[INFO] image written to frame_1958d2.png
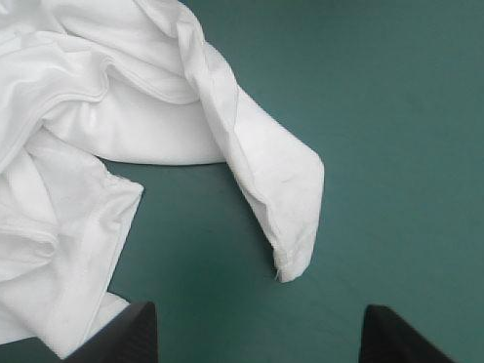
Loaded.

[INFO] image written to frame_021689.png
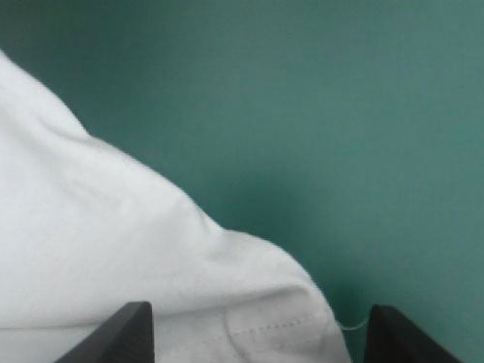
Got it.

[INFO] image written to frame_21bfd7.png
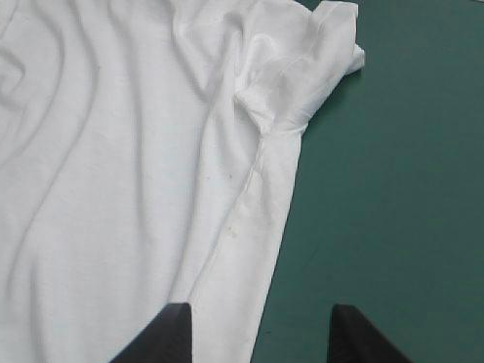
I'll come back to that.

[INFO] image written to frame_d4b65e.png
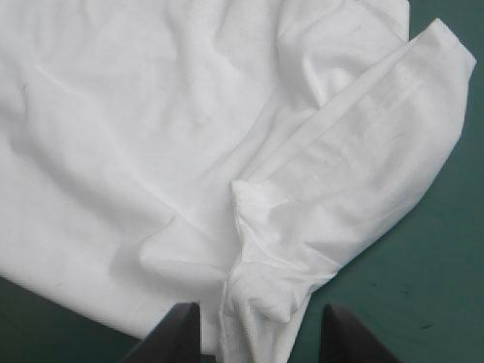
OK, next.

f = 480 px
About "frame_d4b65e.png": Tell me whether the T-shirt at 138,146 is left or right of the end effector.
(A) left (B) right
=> A
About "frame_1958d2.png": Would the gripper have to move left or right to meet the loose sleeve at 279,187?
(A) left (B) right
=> B
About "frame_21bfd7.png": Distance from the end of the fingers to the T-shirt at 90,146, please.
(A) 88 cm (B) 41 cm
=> B
